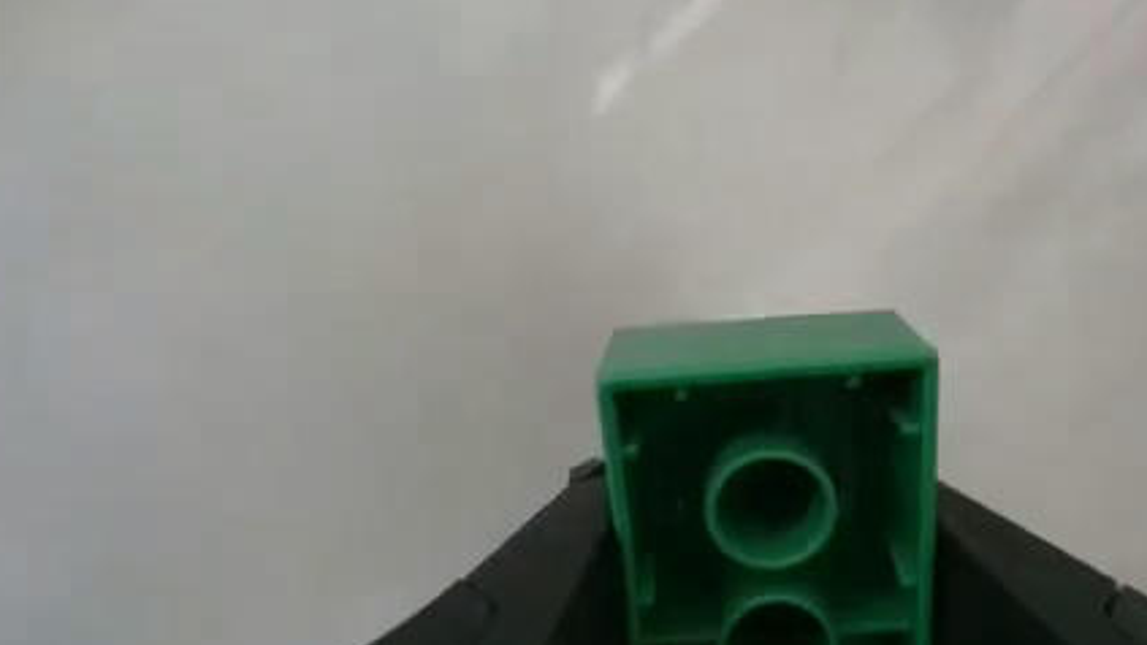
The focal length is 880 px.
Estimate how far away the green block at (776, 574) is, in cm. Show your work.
Real span ≈ 3.0 cm
Edges: (625, 574), (931, 574)
Span in pixels = 931 − 625 = 306 px
Depth = focal length × real span / span in pixels = 880 × 3.0 / 306 = 8.6 cm
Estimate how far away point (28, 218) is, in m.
0.16
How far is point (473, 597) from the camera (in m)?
0.07
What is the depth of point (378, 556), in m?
0.17
